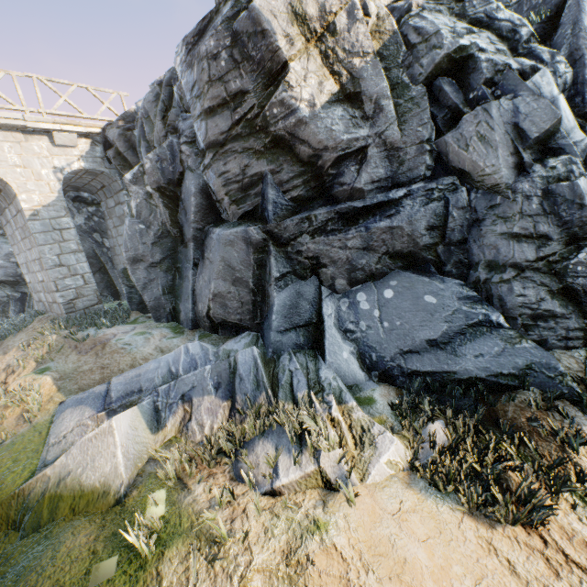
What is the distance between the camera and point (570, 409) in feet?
12.4

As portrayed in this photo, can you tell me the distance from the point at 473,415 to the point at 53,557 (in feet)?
16.4

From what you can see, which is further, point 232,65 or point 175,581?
point 232,65

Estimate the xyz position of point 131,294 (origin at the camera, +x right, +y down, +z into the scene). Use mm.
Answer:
(-5722, 49, 10375)

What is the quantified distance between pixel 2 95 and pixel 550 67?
1324cm

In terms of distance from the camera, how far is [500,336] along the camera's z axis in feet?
14.8

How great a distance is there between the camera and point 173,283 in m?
8.40

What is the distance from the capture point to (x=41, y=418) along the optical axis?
559cm

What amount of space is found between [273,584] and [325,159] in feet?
20.2

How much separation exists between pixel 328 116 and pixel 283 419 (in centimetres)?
539

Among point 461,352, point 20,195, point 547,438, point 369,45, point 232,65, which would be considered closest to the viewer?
point 547,438

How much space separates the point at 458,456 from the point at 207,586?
9.41 ft

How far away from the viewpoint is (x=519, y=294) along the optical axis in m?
4.67

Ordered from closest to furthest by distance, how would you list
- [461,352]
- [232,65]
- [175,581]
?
[175,581] < [461,352] < [232,65]

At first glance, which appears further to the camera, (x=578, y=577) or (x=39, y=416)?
(x=39, y=416)

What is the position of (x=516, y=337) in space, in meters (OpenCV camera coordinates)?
(3.33, 0.65, 4.38)

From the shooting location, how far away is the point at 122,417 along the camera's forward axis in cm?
426

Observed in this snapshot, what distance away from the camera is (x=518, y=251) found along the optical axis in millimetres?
4695

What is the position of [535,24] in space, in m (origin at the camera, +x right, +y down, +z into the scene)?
(5.10, -5.68, 6.19)

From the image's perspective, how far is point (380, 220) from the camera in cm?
565

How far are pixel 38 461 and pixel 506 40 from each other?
1100 centimetres

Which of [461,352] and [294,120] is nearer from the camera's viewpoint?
[461,352]

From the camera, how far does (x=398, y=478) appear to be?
10.9 feet
